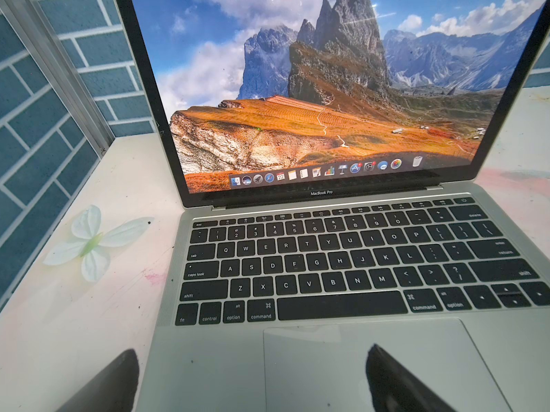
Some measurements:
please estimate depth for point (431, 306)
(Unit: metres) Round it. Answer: Depth: 0.17 metres.
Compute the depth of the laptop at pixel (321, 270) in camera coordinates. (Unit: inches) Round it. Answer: The camera is 8 inches from the laptop at pixel (321, 270).
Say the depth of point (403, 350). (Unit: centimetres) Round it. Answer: It's 16 centimetres away.
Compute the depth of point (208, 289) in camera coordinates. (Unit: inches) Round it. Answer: Maybe 7 inches.
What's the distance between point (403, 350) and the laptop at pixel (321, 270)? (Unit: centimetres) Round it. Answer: 7 centimetres or so.
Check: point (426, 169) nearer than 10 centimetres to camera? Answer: no
